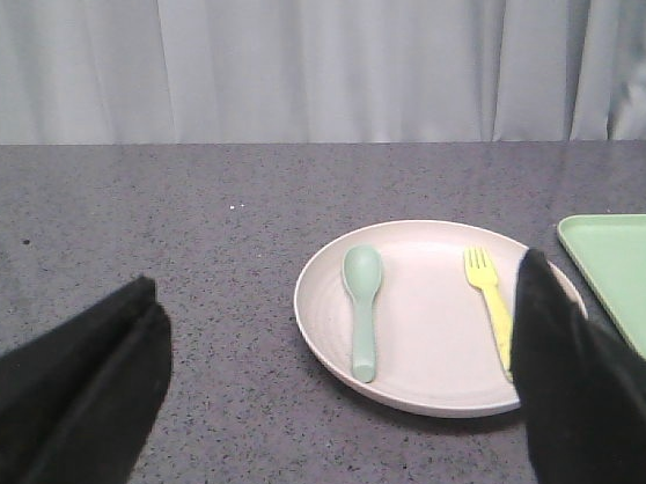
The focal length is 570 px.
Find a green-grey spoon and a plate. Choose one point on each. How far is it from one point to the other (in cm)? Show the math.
Green-grey spoon: at (361, 262), depth: about 49.4 cm
Plate: at (439, 369), depth: about 41.5 cm
Gap in the image plane: about 8.9 cm
Depth gap = 49.4 - 41.5 = 7.9 cm
Total distance = sqrt(gap in the image plane^2 + depth gap^2) = sqrt(8.9^2 + 7.9^2) = 11.9 cm
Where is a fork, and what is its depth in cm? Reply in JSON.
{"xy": [477, 263], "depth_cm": 50.8}
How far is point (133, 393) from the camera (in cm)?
8.9
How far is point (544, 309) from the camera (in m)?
0.10
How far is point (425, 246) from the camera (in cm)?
53.4
